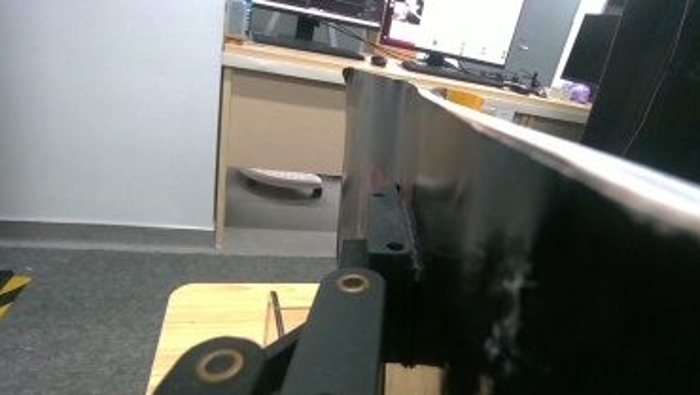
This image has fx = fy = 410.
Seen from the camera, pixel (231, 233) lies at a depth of 1.68 m.
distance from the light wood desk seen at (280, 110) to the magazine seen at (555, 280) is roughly 1.45 m
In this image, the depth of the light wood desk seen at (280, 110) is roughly 1.44 m.
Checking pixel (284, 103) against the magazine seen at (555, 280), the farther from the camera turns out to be pixel (284, 103).
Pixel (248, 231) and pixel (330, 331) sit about 1.70 m from each other.
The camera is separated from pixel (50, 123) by 1.31 m.
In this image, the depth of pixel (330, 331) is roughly 0.06 m.
